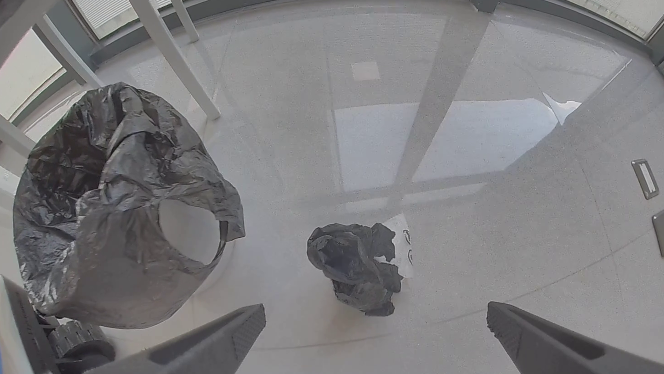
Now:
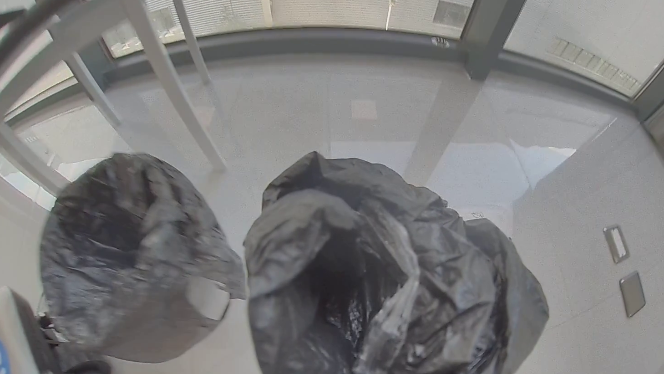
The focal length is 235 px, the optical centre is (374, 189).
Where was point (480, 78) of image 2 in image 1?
[488, 11]
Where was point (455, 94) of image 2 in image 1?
[464, 28]
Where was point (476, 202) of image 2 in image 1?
[500, 131]
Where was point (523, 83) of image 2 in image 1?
[533, 19]
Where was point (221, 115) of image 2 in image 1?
[212, 69]
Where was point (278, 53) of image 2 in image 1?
[268, 4]
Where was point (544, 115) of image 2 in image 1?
[559, 50]
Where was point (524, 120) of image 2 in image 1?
[540, 53]
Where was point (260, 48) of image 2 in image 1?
[249, 1]
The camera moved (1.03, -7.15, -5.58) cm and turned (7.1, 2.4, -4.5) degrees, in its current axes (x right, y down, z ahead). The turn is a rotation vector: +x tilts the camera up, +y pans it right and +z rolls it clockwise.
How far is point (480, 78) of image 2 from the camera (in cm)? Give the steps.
In image 1: (488, 11)
Lens distortion: too large to triangulate
Depth by eye ≈ 75.9 cm
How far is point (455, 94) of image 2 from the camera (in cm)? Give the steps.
In image 1: (464, 28)
Lens distortion: too large to triangulate
Depth by eye ≈ 70.1 cm
